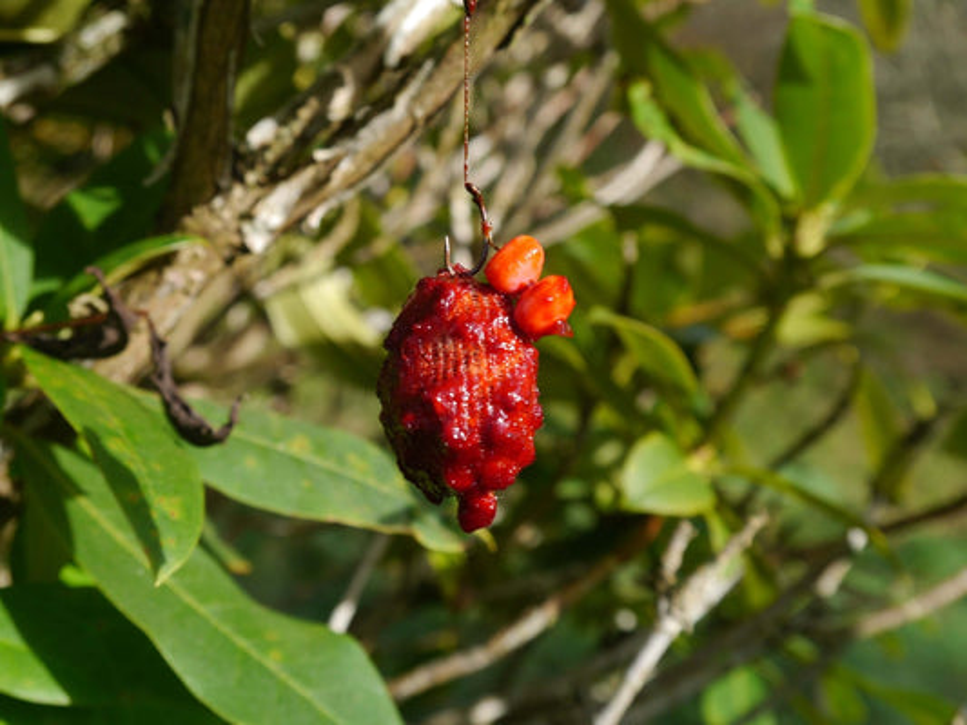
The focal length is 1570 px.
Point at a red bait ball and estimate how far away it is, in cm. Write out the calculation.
Position in the image: (459, 394)
Endpoints: (447, 270), (472, 530)
Apparent span = √((472 − 447)² + (530 − 270)²) = 261 px
True span ≈ 6.3 cm
Depth = focal length × true span / apparent span = 1570 × 6.3 / 261 = 37.9 cm
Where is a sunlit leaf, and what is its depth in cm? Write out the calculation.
Position in the image: (316, 477)
Endpoints: (193, 448), (461, 542)
Apparent span = √((461 − 193)² + (542 − 448)²) = 284 px
True span ≈ 8.9 cm
Depth = focal length × true span / apparent span = 1570 × 8.9 / 284 = 49.2 cm
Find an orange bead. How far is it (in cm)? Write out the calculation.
Position in the image: (545, 309)
Endpoints: (525, 334), (566, 278)
Apparent span = √((566 − 525)² + (334 − 278)²) = 69 px
True span ≈ 1.7 cm
Depth = focal length × true span / apparent span = 1570 × 1.7 / 69 = 38.7 cm
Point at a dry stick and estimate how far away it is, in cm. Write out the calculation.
Position in the image: (523, 624)
Endpoints: (400, 700), (657, 533)
Apparent span = √((657 − 400)² + (700 − 533)²) = 306 px
True span ≈ 12.0 cm
Depth = focal length × true span / apparent span = 1570 × 12.0 / 306 = 61.6 cm
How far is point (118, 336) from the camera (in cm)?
43.8
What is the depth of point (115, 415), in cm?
41.9
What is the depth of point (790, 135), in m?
0.606
